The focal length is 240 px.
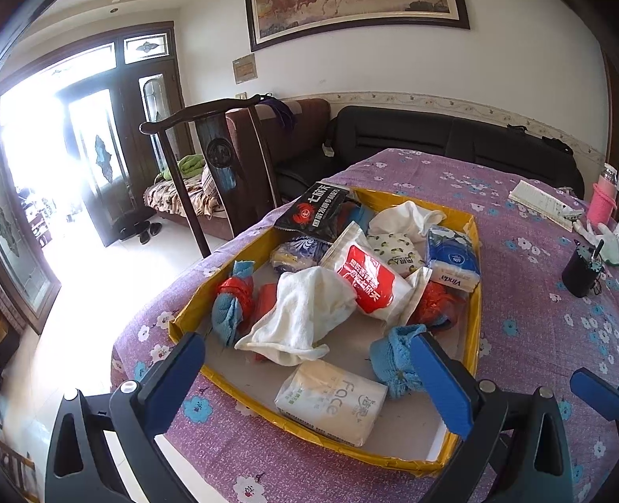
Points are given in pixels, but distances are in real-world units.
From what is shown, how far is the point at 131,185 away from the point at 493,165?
11.242 ft

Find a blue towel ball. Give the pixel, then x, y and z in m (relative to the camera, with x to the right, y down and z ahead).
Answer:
[392, 361], at (0.058, 0.075, 0.149)

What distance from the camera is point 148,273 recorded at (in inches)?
64.02

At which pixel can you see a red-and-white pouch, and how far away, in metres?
(369, 281), 0.205 metres

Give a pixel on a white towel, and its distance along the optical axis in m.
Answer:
[305,313], 0.165 m

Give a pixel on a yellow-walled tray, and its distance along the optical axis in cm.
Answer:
[473, 313], 16.8 cm

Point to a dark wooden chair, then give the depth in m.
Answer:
(214, 151), 0.736 m

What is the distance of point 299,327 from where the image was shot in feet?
0.530

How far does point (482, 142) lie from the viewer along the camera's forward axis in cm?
112.3

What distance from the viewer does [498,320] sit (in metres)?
0.190

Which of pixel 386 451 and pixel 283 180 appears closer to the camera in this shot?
pixel 386 451

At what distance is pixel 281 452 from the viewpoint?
11.9 centimetres

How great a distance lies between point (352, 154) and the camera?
157.5 cm

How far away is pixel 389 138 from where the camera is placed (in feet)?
4.752

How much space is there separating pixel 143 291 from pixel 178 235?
72.3 centimetres

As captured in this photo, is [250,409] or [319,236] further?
[319,236]

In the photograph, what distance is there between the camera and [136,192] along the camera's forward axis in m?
2.308

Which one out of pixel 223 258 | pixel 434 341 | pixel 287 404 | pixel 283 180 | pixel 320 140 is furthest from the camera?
pixel 320 140

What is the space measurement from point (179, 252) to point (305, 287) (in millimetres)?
1945

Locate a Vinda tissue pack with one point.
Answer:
(454, 258)

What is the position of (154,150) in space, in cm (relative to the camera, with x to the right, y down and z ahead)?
(-188.2, -126.0, 235.0)

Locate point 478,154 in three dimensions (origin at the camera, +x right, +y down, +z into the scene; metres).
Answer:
(1.038, -0.612, 1.150)

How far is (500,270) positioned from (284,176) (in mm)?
1305
